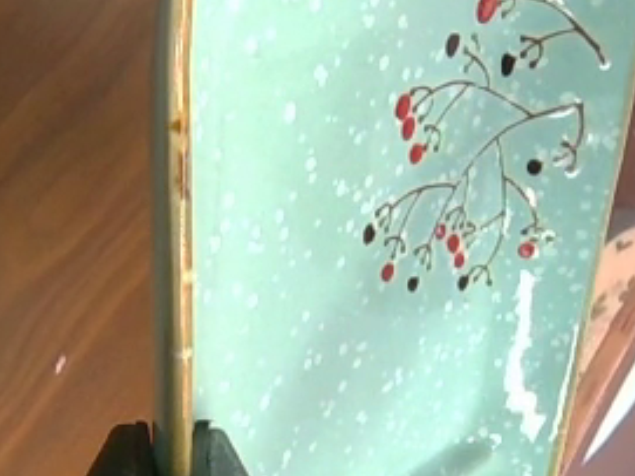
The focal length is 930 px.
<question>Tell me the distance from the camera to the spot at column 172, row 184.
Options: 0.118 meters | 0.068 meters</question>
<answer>0.118 meters</answer>
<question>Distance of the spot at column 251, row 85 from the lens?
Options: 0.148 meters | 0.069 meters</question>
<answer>0.148 meters</answer>
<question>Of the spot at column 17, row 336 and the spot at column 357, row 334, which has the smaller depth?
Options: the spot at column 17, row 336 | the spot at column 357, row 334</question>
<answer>the spot at column 357, row 334</answer>
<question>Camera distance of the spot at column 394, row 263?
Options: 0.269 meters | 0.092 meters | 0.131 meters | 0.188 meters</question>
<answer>0.188 meters</answer>
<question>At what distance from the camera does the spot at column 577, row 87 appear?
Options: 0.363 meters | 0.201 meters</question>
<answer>0.201 meters</answer>
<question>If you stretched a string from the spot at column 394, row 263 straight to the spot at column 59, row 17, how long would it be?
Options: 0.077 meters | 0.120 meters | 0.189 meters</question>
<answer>0.189 meters</answer>
